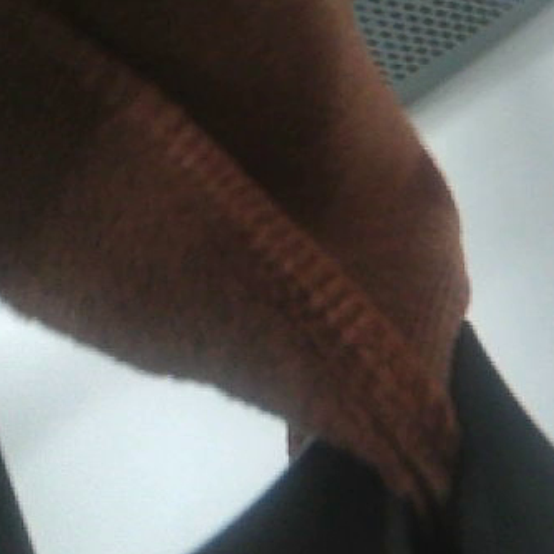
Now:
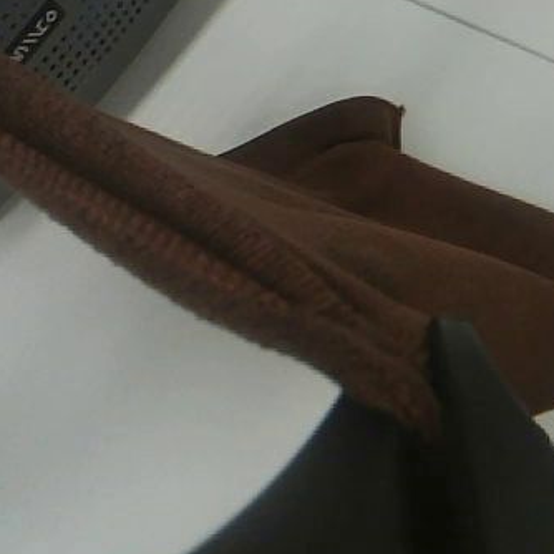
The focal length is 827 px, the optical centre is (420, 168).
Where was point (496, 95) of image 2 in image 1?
out of view
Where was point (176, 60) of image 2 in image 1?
out of view
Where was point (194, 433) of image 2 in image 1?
hidden
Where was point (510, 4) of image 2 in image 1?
out of view
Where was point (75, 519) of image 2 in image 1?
hidden
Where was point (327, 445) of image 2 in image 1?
on the gripper
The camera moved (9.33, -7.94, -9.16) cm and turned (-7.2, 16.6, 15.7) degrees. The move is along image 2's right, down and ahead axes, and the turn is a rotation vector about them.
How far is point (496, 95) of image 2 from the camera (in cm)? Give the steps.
In image 1: out of view, so can't triangulate
Depth by eye ≈ 61.9 cm
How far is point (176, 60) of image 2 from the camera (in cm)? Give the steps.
In image 1: out of view, so can't triangulate
Depth by eye ≈ 66.5 cm
